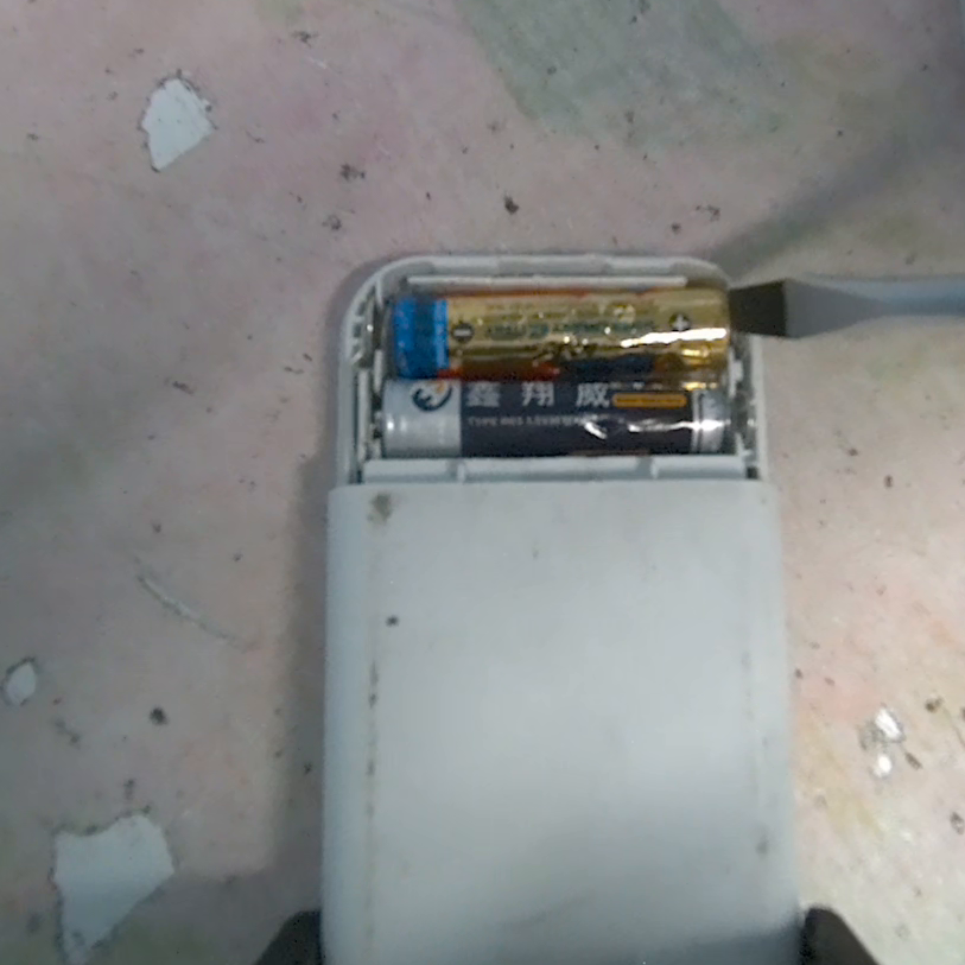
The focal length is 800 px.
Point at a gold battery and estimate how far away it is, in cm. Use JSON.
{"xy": [513, 332], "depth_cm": 10.0}
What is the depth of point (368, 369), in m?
0.101
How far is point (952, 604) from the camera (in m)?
0.113
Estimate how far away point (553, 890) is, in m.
0.086
